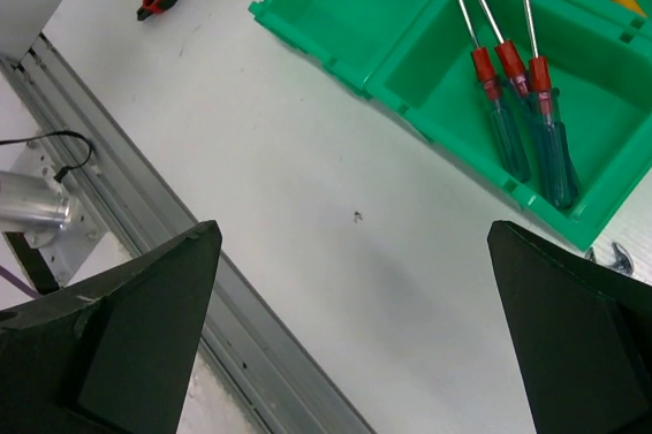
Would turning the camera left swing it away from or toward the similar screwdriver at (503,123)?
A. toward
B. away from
B. away from
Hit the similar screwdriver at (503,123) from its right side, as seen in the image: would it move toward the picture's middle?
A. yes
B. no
A. yes
